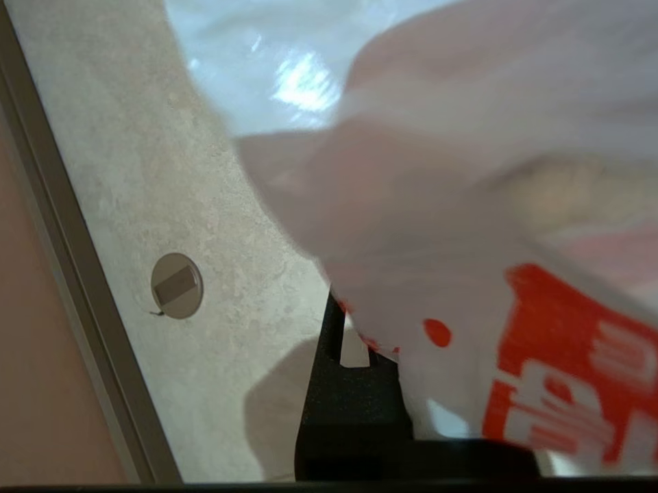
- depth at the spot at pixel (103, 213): 44.2 centimetres.
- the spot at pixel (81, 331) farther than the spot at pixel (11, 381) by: 6.3 centimetres.
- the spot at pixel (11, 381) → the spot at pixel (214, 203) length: 20.7 centimetres.
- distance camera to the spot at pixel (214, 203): 39.2 centimetres.
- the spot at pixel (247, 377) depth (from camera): 38.7 centimetres.
